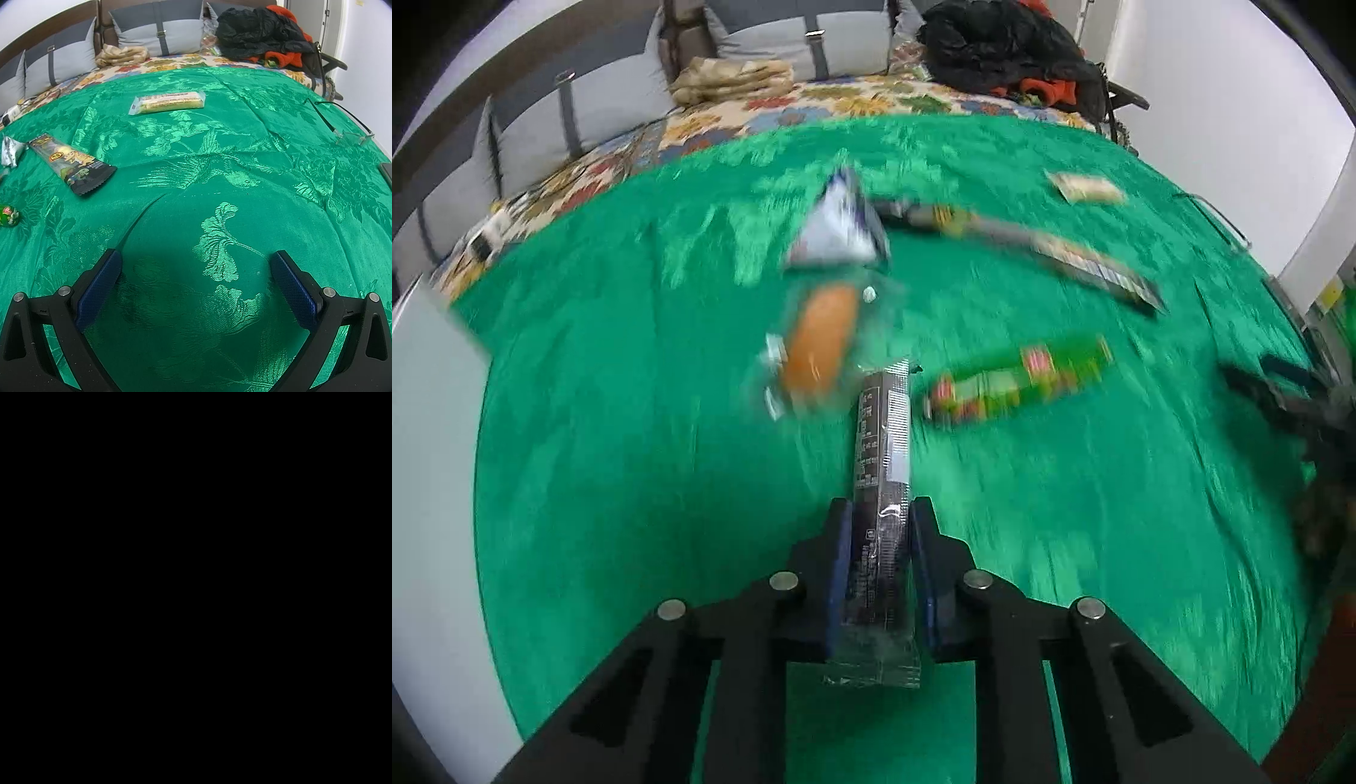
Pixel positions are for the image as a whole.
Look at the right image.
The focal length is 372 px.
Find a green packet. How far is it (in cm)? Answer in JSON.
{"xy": [1018, 379], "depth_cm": 15.3}
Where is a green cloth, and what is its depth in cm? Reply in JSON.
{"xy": [634, 422], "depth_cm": 14.7}
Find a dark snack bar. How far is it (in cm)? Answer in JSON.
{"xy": [881, 483], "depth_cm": 11.9}
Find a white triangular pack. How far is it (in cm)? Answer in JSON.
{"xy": [842, 227], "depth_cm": 17.5}
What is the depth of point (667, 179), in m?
0.260
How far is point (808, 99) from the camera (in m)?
0.597
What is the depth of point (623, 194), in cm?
25.4
